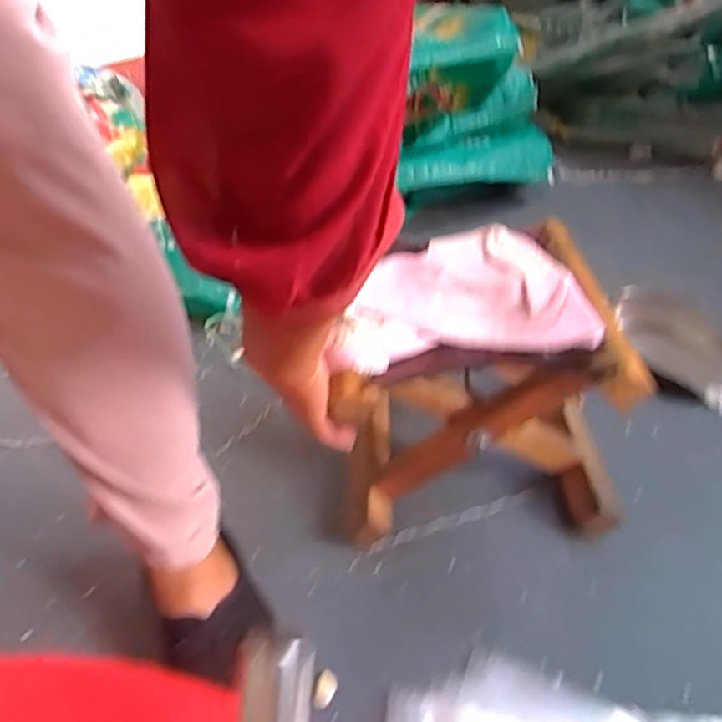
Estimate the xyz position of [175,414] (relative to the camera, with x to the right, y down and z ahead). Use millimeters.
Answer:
(-136, 39, 440)

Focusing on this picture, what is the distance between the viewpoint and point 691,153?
3.839 ft

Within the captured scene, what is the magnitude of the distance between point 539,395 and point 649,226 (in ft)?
2.585

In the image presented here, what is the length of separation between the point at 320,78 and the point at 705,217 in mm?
1109

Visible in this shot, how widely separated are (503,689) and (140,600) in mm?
327

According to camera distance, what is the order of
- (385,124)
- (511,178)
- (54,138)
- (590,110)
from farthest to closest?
(590,110), (511,178), (54,138), (385,124)

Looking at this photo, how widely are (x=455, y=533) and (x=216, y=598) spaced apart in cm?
23.3

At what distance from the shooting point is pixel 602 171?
1.163 m

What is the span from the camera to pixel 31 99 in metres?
0.301

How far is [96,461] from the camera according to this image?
437 millimetres

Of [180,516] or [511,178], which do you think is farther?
[511,178]

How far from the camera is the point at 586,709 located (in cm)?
43.0

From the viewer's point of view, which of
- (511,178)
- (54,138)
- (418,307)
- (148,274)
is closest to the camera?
(54,138)

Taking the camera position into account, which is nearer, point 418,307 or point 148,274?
point 148,274

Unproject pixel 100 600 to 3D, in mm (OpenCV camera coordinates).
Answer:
(-244, 224, 563)

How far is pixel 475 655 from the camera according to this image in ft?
1.563

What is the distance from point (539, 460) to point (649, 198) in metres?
0.757

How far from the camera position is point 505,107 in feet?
3.530

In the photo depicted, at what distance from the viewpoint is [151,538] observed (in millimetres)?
470

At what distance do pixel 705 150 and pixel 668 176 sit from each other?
136mm

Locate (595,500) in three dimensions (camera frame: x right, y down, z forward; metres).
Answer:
(0.216, 0.128, 0.554)

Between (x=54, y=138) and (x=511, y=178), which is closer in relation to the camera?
(x=54, y=138)

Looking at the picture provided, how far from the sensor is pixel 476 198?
124.7 cm
